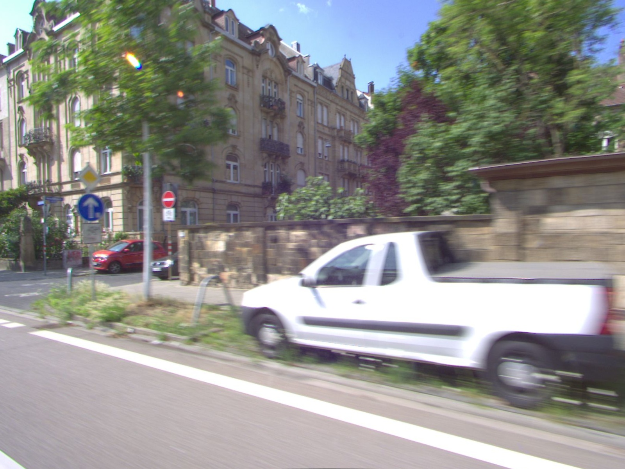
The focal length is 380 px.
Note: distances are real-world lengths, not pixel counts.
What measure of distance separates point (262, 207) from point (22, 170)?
68.4ft

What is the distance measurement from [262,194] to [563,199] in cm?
2789

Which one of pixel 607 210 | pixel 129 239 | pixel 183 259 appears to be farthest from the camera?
pixel 129 239

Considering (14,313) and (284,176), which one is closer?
(14,313)

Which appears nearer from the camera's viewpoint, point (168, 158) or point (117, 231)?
point (168, 158)

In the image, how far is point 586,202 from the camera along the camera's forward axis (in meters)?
6.32

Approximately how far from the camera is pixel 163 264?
15086 mm

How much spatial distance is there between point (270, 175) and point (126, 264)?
16650 millimetres

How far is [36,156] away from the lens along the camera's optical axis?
31.8 m

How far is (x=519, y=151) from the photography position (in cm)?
943

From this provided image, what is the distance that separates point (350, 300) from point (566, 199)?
15.7 feet

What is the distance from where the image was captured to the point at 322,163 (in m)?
40.7

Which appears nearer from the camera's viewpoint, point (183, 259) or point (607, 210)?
point (607, 210)

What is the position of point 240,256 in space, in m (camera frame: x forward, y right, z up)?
(10.93, -2.03, -0.60)

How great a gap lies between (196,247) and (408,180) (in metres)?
6.62

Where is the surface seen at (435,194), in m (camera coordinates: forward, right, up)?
(9.94, 3.24, 1.00)

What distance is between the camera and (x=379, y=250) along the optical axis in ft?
13.6

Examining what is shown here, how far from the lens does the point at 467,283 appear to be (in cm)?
362

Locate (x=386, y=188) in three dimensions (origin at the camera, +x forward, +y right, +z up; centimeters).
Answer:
(1427, 277, 165)

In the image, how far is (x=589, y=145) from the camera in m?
16.7

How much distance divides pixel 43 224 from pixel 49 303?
13.6 m

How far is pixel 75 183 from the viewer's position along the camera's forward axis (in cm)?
2875

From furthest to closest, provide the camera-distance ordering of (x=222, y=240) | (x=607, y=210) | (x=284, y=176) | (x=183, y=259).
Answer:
(x=284, y=176) → (x=183, y=259) → (x=222, y=240) → (x=607, y=210)
